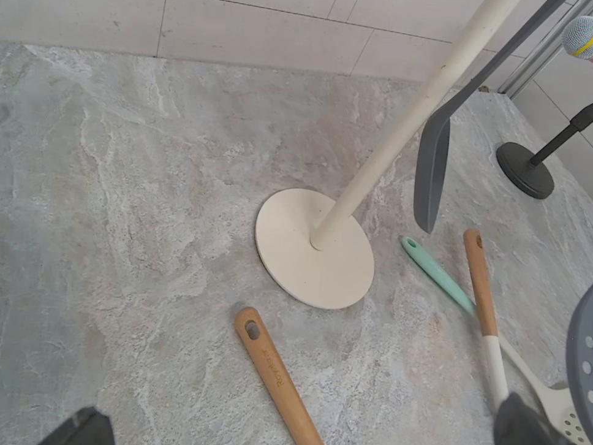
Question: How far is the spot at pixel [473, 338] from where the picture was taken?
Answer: Approximately 467 mm.

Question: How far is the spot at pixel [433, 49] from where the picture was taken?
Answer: Approximately 724 mm.

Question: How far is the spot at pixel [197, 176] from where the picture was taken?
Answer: Approximately 427 mm.

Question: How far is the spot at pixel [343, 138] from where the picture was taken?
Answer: Approximately 560 mm.

